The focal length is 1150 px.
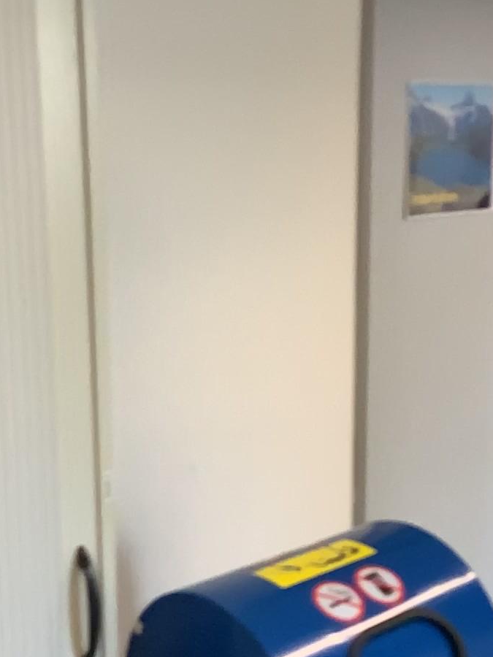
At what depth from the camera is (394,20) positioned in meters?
2.39

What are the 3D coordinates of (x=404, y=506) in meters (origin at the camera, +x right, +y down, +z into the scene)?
(0.37, 0.42, 2.69)

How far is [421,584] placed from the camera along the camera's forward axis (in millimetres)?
1501

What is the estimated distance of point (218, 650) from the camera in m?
1.39

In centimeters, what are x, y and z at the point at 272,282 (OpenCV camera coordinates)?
(5, -8, 210)

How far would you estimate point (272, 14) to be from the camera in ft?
6.58

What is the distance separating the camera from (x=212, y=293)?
2004mm

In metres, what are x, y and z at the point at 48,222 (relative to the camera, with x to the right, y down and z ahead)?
(-0.21, -0.12, 1.26)

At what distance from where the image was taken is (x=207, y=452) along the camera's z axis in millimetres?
2047

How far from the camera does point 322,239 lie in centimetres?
219

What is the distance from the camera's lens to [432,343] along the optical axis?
8.70 feet

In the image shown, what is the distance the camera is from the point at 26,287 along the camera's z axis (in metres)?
1.26
